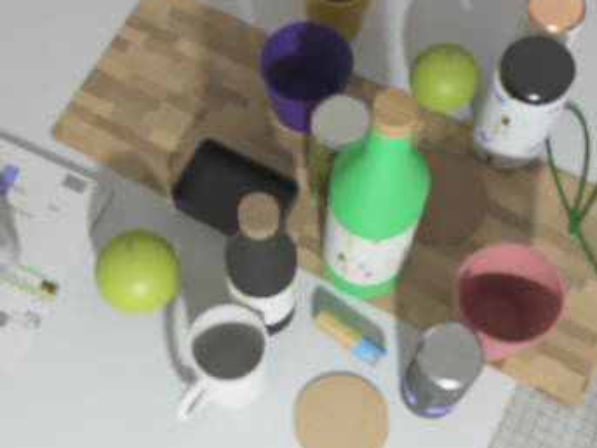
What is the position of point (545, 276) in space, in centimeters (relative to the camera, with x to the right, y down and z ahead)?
(20.9, 4.5, 88.7)

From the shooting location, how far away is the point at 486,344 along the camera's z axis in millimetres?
867

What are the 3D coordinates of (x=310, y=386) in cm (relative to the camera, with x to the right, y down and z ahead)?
(1.1, 14.8, 92.7)

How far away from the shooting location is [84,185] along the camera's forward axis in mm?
993

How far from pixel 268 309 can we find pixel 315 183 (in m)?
0.149

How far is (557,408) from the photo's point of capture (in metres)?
1.546

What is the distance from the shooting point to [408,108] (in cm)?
69.7

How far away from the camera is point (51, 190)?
3.249 feet

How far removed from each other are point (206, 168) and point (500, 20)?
0.341 meters

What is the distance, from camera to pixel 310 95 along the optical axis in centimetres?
103.8

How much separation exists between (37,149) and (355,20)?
34.3cm

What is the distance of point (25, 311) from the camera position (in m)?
0.943

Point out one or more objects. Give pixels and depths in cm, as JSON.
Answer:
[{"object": "coaster", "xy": [342, 422], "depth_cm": 91.5}, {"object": "cup", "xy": [509, 297], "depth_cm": 95.1}, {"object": "book", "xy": [23, 295], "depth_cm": 94.9}, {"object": "mug", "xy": [227, 356], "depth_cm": 93.6}]

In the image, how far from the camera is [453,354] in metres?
0.807
